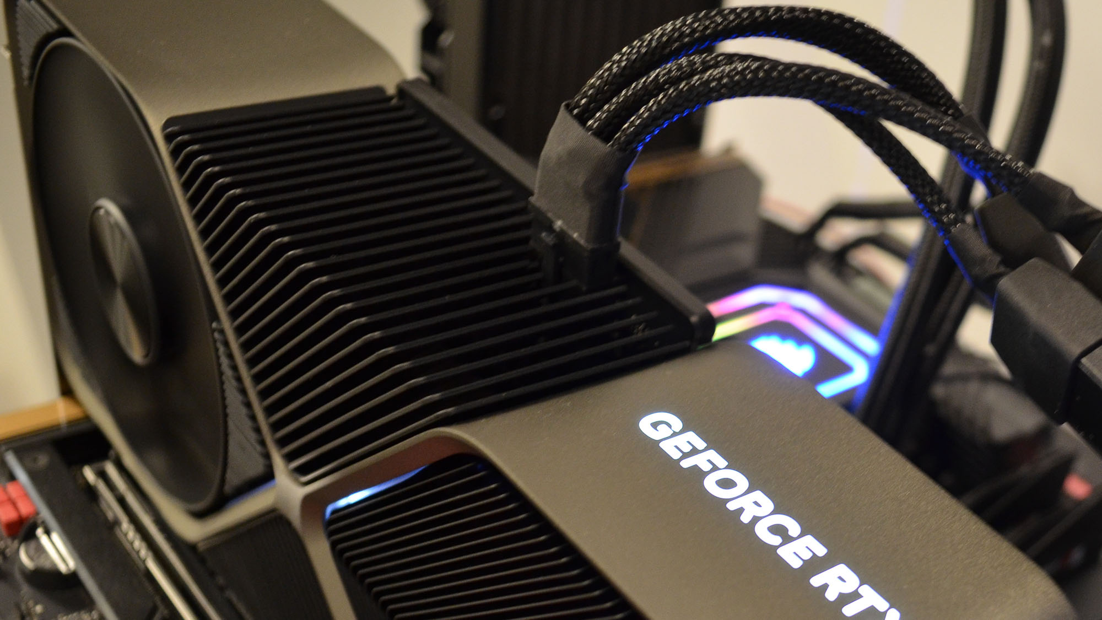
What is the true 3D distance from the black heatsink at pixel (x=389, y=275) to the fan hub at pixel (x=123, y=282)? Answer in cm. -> 7.9 cm
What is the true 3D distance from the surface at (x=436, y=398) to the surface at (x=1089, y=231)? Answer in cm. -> 12.2 cm
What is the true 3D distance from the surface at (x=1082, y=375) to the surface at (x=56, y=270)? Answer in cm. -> 26.2 cm
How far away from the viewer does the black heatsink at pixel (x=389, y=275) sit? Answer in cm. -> 30.7 cm
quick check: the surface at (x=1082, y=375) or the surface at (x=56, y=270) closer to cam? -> The surface at (x=1082, y=375)
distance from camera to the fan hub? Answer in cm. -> 35.0 cm
